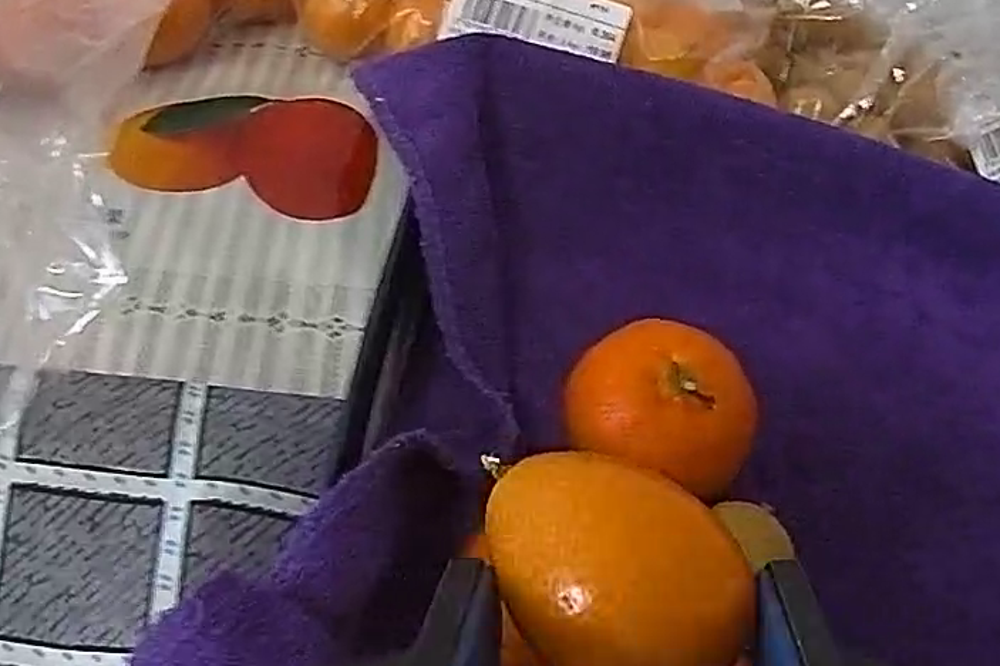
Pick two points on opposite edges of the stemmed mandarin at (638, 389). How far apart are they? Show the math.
Actual span: about 4.1 cm
Edge pixels: (575, 364), (755, 436)
Span in the image = sqrt((755 - 575)^2 + (436 - 364)^2) = 194 px
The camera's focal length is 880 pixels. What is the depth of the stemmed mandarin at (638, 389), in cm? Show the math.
Depth = focal length * actual span / span in the image = 880 * 4.1 / 194 = 18.6 cm
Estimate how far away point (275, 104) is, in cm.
25.0
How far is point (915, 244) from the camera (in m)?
0.27
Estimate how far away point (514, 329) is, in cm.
21.0
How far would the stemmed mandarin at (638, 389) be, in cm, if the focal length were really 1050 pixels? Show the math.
Depth = focal length * actual span / span in the image = 1050 * 4.1 / 194 = 22.2 cm
